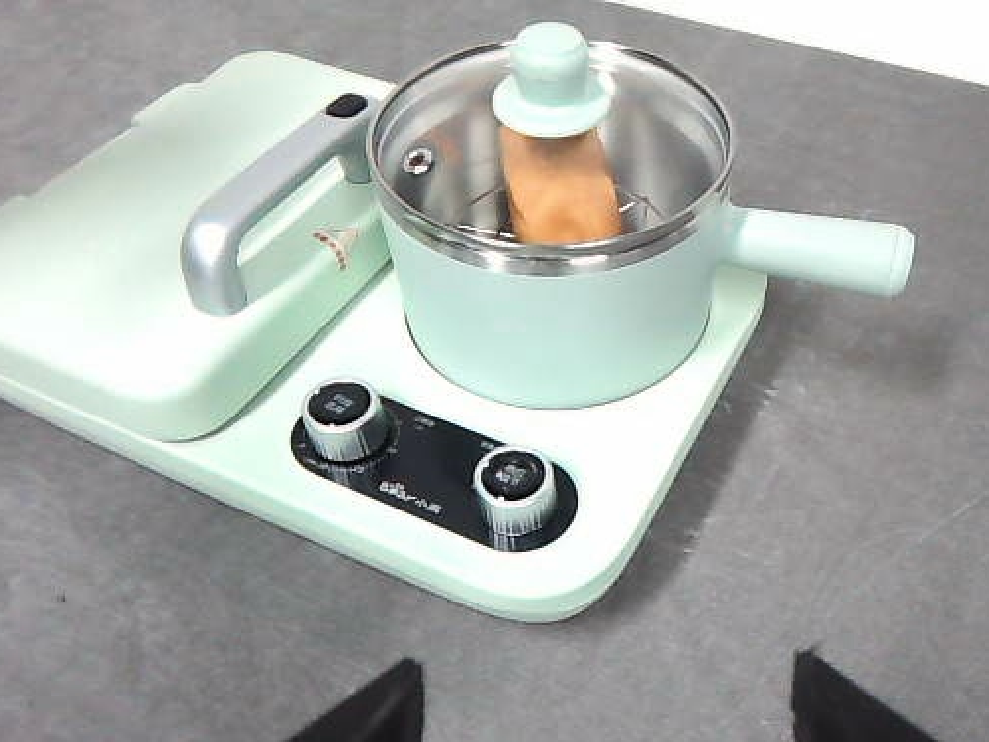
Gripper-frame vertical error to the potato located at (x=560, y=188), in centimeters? 4.7 centimeters up
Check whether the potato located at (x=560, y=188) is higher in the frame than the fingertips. yes
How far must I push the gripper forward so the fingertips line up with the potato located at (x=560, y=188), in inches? ~11.7 inches
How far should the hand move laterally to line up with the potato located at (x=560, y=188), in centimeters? 1.9 centimeters left
